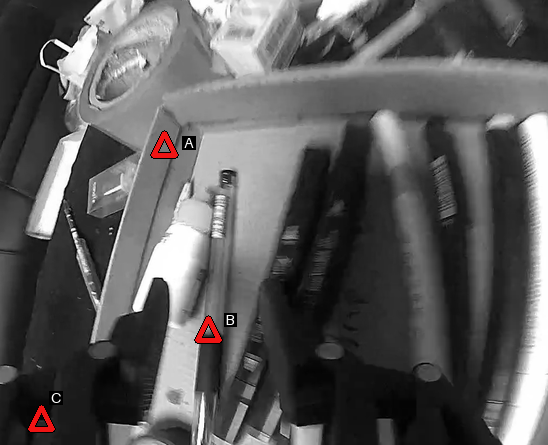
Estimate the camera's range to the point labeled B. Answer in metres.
roughly 0.149 metres
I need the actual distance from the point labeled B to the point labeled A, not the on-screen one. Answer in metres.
roughly 0.102 metres
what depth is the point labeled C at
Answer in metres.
roughly 0.057 metres
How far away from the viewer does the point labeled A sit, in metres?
roughly 0.174 metres
